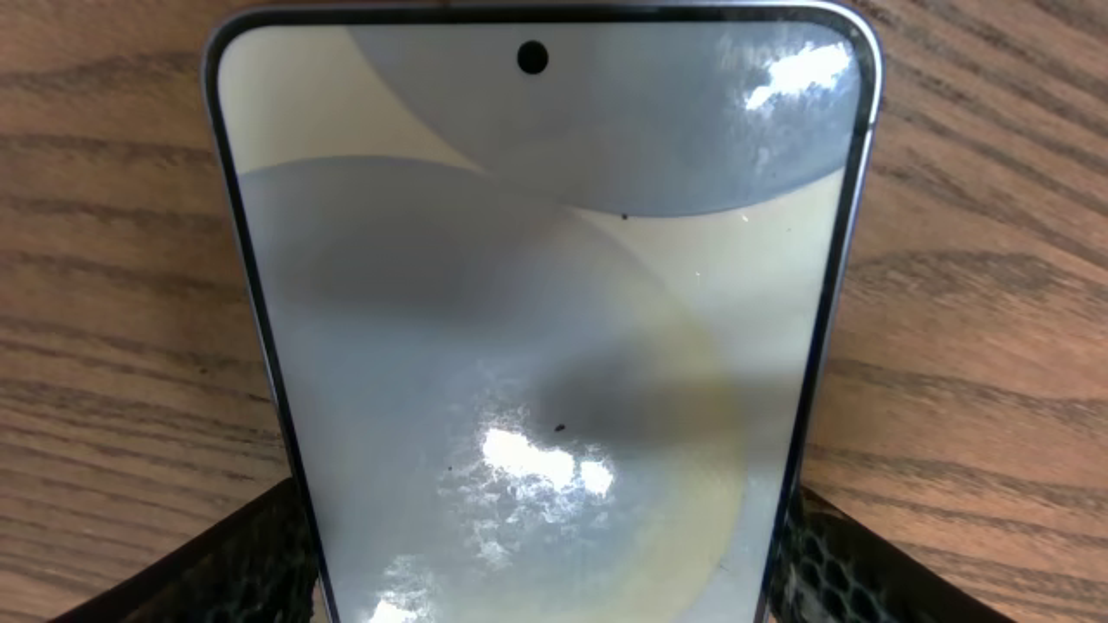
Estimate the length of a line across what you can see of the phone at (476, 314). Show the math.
Physical size ≈ 7.4 cm
Opposite edges: (256, 318), (831, 310)
Size in the image = √((831 - 256)² + (318 - 310)²) = 575 px
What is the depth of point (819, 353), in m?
0.07
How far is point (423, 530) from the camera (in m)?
0.09
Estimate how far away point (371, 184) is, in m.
0.07
